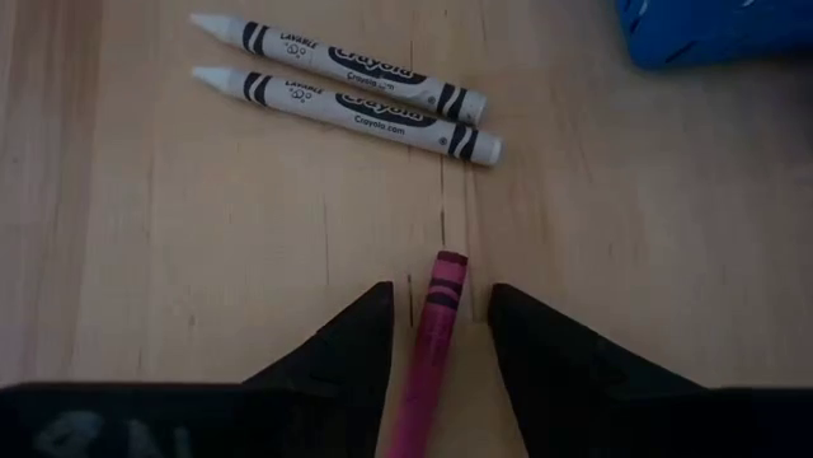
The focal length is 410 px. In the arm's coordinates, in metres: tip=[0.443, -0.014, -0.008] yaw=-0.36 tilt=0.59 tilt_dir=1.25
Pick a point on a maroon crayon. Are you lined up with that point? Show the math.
Maroon crayon: at (432, 344)
Going straight down, the gripper lands at: (447, 304)
Offset right in the image ≈ -0.005 m
Offset up in the image ≈ -0.010 m
Image right, in the arm's axes = (cos(yaw), sin(yaw)) = (cos(-0.36), sin(-0.36)) = (0.936, -0.352)
Image up, in the arm's axes = (-sin(yaw), cos(yaw)) = (0.352, 0.936)
Move = offset right * image right + offset up * image up = -0.005 * (0.936, -0.352) + (-0.010) * (0.352, 0.936) = (-0.008, -0.008) m
Goal = tip + move = (0.443, -0.014) + (-0.008, -0.008) = (0.435, -0.022) m
Length of the move = sqrt((-0.008)^2 + (-0.008)^2) = 0.011 m
Lined up (within 0.02 m)? 0.011 < 0.02, so yes
